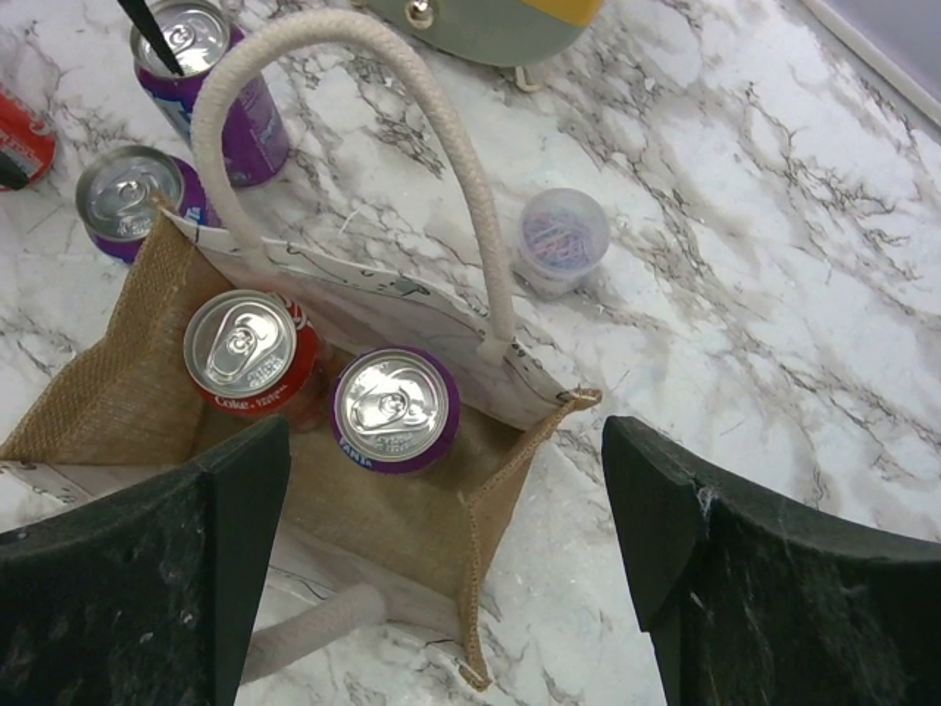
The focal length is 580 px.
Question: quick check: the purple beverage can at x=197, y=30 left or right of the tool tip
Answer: Left

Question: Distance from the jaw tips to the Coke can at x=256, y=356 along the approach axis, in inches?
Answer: 3.8 in

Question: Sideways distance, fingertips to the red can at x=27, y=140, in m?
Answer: Left by 0.290 m

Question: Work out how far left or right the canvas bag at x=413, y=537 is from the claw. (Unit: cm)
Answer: Left by 3.0 cm

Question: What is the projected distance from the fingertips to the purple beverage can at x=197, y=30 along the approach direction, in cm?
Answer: 26.4 cm

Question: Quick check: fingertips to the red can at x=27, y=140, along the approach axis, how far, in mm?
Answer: 281 mm

